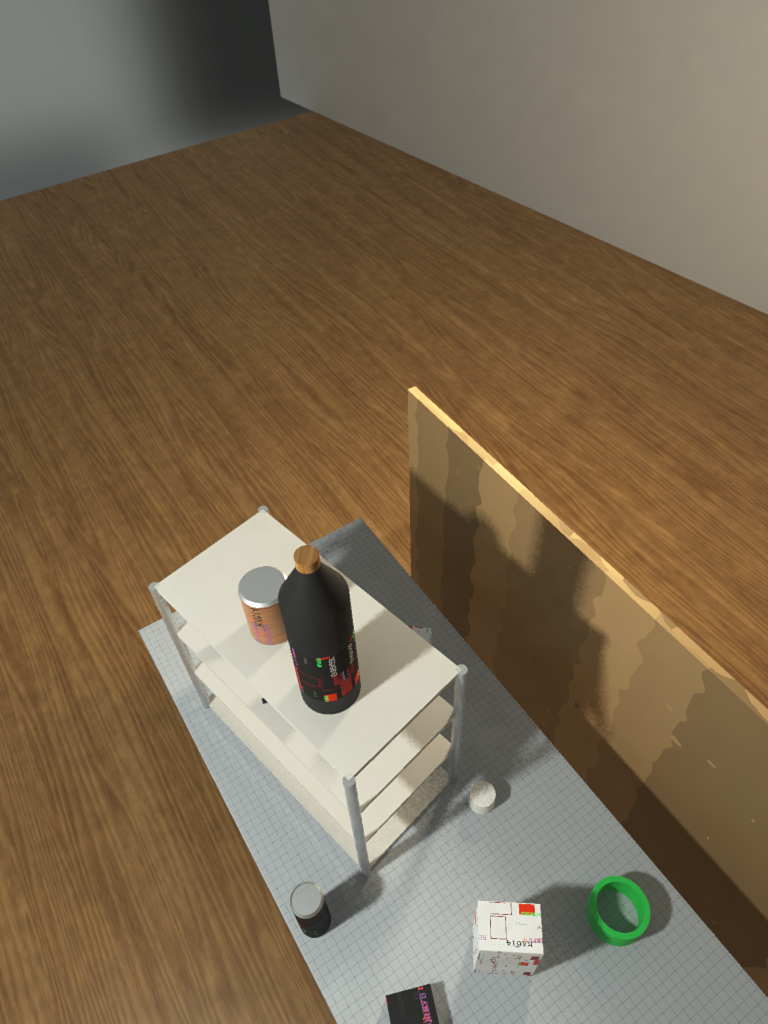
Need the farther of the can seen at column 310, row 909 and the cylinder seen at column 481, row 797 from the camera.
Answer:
the cylinder
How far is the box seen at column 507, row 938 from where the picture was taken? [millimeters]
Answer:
About 1100 millimetres.
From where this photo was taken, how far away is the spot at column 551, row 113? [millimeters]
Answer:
It's 3760 millimetres away.
